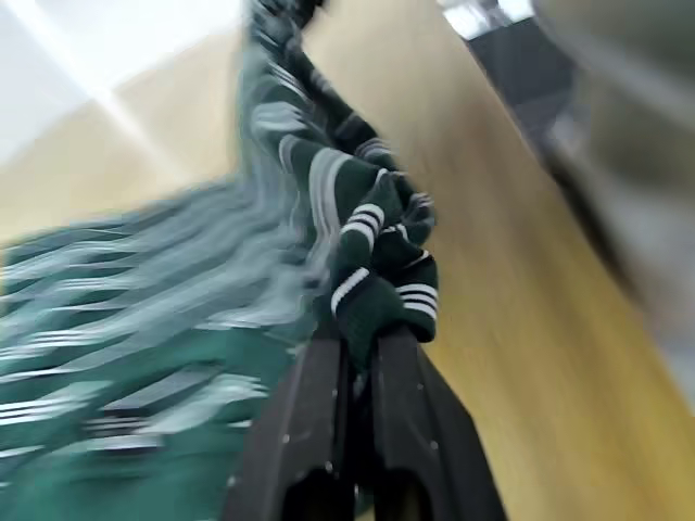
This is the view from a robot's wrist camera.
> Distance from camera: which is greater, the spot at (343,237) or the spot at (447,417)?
The farther one is the spot at (343,237).
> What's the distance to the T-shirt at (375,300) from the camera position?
7.7 cm or so.
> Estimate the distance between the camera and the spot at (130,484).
About 15.7 cm from the camera.
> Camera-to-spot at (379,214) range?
Looks like 10.0 cm.
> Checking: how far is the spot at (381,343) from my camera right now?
Around 7.0 cm.
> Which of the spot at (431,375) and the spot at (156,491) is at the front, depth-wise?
The spot at (431,375) is closest.
